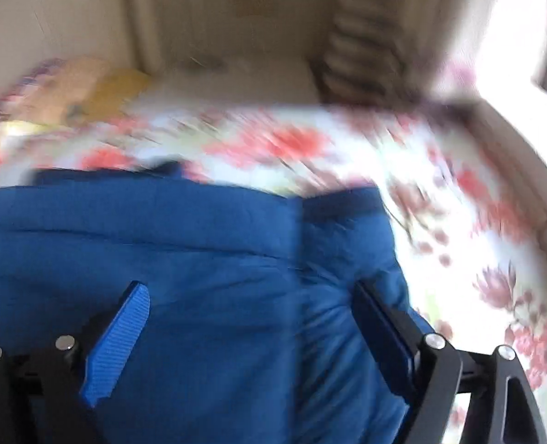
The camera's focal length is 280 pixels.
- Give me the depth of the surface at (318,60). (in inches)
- roughly 36 in
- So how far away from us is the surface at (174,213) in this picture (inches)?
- roughly 6 in
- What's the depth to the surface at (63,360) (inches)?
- roughly 2 in
